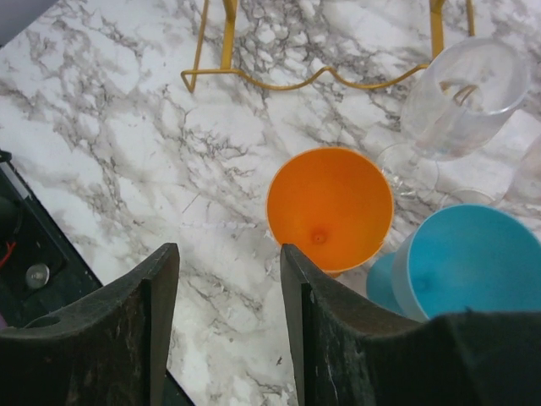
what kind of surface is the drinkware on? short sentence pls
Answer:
It's on a white surface with a grey marble look.
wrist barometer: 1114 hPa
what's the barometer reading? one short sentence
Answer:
The wrist barometer reads 1114 hPa.
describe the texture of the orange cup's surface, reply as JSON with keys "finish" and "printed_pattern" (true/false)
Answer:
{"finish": "smooth", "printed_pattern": false}
Which object lies further away from the lens, the spot at pixel (99, 362) or the point at (137, 126)? Tell me briefly.
Answer:
Farther: the point at (137, 126)
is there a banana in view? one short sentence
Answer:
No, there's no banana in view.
